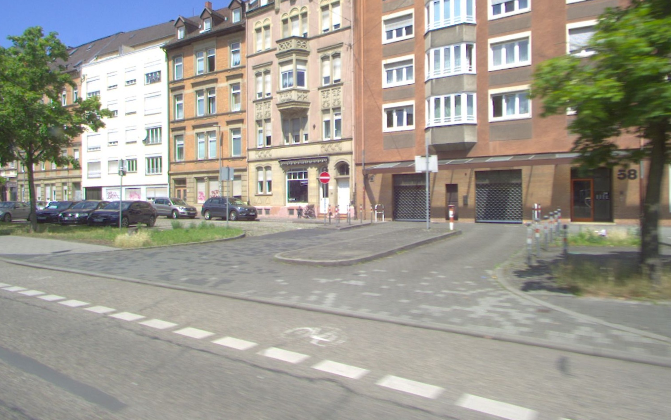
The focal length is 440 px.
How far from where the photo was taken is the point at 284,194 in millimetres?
32551

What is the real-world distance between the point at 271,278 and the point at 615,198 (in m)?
19.3

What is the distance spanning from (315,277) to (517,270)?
14.0 feet

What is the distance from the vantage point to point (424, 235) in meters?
16.7

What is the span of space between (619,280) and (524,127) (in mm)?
17521

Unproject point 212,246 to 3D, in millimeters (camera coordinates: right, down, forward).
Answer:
(-4253, 1208, 15113)

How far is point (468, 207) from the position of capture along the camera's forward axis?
24.9m

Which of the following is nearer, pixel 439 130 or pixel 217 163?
pixel 439 130

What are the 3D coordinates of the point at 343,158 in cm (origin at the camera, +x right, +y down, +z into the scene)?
(52, -335, 2927)

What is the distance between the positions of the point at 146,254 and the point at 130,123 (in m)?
33.7

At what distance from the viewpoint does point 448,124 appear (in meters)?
24.8

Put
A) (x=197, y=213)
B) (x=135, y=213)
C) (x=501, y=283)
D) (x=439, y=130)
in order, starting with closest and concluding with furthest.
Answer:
(x=501, y=283), (x=135, y=213), (x=439, y=130), (x=197, y=213)

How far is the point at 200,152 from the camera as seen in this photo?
37.8 m

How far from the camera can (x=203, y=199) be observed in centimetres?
3770

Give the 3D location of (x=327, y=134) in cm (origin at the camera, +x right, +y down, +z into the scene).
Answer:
(-60, -516, 3102)

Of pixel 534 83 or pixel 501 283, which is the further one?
pixel 501 283

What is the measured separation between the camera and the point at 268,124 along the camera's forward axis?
33.6 m

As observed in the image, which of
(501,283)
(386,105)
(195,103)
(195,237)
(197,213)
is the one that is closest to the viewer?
(501,283)

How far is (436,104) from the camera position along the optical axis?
25466 millimetres

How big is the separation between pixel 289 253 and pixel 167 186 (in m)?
31.2

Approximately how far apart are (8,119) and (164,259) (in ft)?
33.1

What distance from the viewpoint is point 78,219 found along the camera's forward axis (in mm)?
23477

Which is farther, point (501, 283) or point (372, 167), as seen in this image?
point (372, 167)
